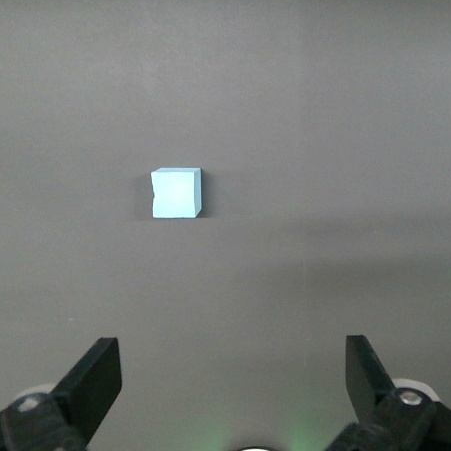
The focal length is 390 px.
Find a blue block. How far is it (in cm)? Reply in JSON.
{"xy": [177, 185], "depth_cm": 53.1}
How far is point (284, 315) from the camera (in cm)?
63.3
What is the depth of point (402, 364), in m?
0.66
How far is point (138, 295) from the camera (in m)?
0.62
